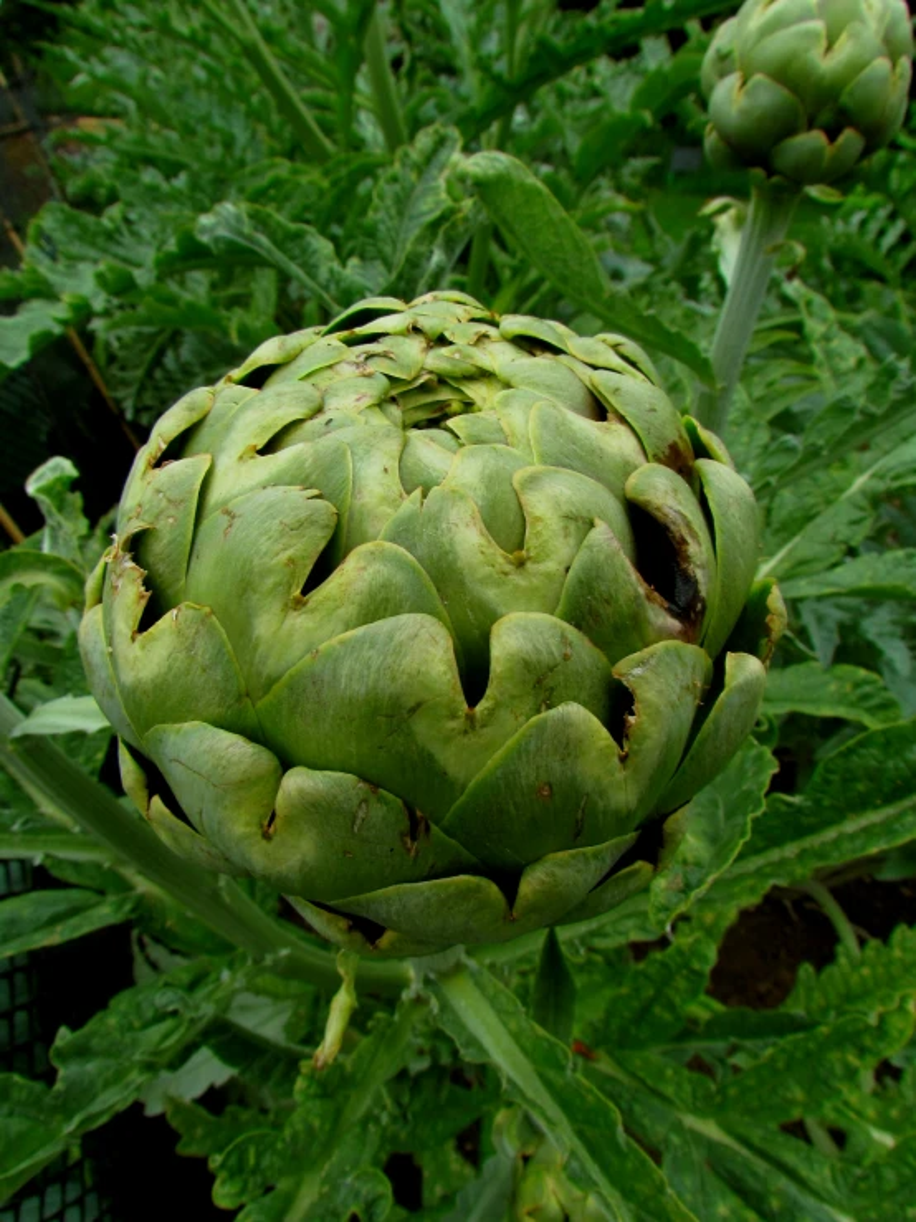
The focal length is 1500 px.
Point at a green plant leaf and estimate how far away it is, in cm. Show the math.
Location: (566, 252)
Endpoints: (467, 159), (708, 377)
Apparent size = sqrt((708 - 467)^2 + (377 - 159)^2) = 325 px
Actual size ≈ 7.9 cm
Depth = focal length * actual size / apparent size = 1500 * 7.9 / 325 = 36.5 cm
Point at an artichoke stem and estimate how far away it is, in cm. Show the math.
Location: (746, 295)
Endpoints: (710, 427), (779, 182)
Apparent size = sqrt((779 - 710)^2 + (427 - 182)^2) = 255 px
Actual size ≈ 6.6 cm
Depth = focal length * actual size / apparent size = 1500 * 6.6 / 255 = 38.8 cm
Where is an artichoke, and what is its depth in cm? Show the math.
Location: (429, 620)
Endpoints: (96, 690), (756, 556)
Apparent size = sqrt((756 - 96)^2 + (690 - 556)^2) = 673 px
Actual size ≈ 11.8 cm
Depth = focal length * actual size / apparent size = 1500 * 11.8 / 673 = 26.3 cm
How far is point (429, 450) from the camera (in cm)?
28.6
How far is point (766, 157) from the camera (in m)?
0.369
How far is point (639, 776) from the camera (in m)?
0.257
